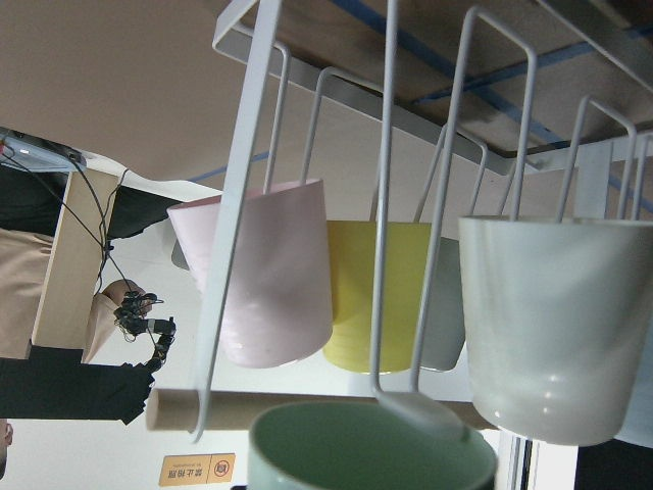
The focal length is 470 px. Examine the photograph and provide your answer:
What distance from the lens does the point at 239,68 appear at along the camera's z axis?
0.899 feet

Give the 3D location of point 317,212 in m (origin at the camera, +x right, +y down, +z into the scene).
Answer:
(-0.004, -0.016, 0.218)

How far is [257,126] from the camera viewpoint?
16.5cm

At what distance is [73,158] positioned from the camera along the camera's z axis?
0.910m

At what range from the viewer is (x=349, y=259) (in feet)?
0.797

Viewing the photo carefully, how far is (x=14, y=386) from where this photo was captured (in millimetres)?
980

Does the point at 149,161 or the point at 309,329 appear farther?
the point at 149,161

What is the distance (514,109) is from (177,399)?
236 millimetres

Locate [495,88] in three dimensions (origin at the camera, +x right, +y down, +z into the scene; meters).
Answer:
(0.090, -0.085, 0.253)

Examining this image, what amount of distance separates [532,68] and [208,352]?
0.568 feet

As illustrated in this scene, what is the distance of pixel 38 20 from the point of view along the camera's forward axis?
254 millimetres

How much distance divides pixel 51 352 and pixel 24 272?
1.678 ft

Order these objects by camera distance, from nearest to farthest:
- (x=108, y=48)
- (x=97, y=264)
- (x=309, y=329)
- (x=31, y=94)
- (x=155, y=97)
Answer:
(x=309, y=329)
(x=108, y=48)
(x=155, y=97)
(x=31, y=94)
(x=97, y=264)

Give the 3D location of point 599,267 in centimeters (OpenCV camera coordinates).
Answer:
(8.8, 0.7, 15.3)

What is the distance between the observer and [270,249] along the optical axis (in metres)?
0.200

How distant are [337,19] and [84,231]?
3.387 feet

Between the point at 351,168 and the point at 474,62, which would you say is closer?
the point at 474,62

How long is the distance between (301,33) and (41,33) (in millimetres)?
155

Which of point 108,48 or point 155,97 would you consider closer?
point 108,48

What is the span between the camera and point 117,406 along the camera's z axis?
1099 mm

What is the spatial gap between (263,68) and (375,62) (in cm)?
9.6

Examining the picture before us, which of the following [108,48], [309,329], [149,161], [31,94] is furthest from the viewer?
[149,161]

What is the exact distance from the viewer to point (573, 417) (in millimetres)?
163
